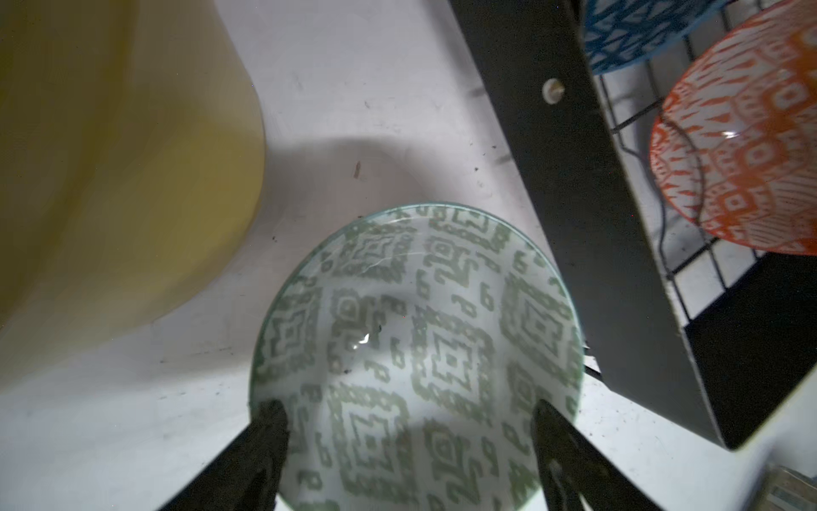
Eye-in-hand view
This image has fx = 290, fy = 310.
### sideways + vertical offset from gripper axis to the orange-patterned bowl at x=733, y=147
Right by 20.8 centimeters and up by 6.0 centimeters.

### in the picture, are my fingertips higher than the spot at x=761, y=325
No.

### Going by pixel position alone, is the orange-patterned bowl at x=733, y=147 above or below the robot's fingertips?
Above.

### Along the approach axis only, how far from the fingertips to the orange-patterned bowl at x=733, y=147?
Roughly 12.4 centimeters.

